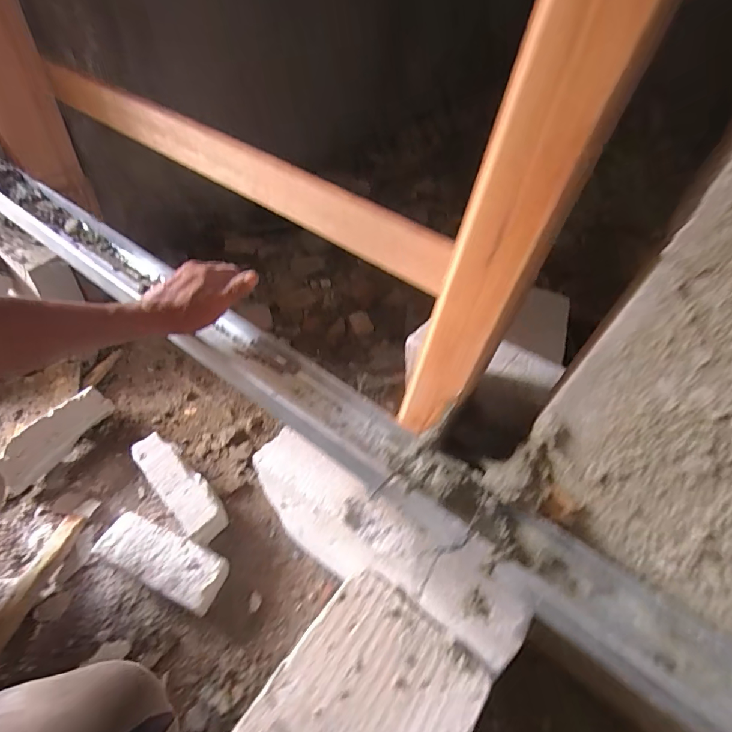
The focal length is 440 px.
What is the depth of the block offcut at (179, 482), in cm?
72.1
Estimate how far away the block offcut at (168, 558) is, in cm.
66.7
